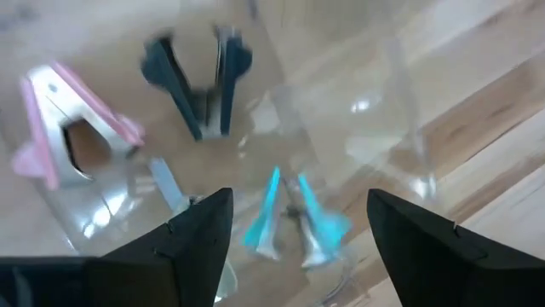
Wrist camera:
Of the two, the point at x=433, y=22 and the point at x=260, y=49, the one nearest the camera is the point at x=260, y=49.
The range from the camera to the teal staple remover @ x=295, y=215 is 0.18m.
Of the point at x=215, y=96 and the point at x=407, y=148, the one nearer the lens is the point at x=215, y=96.
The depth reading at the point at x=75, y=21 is 0.13m.
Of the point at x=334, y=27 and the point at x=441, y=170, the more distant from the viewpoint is the point at x=441, y=170.
